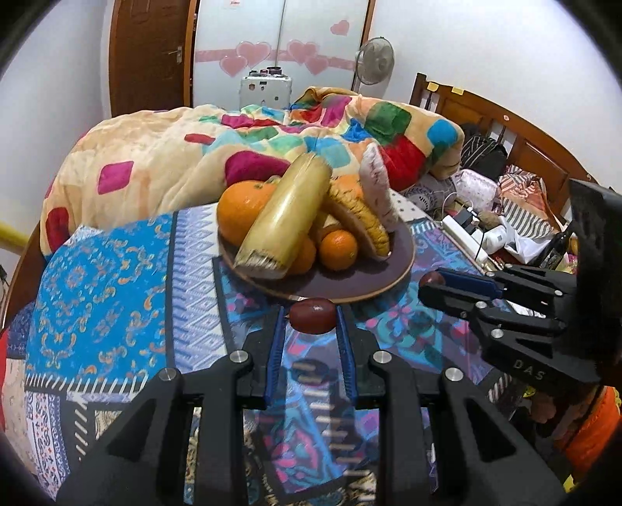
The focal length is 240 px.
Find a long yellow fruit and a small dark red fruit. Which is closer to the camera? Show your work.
Long yellow fruit: pixel (268, 250), depth ≈ 14.2 cm
Small dark red fruit: pixel (310, 315), depth ≈ 11.7 cm
Depths: 11.7 < 14.2
Closer: small dark red fruit
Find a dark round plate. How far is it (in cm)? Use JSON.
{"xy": [368, 278], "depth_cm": 19.9}
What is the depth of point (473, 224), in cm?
62.7
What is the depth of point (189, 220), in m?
0.25
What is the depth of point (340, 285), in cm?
19.4
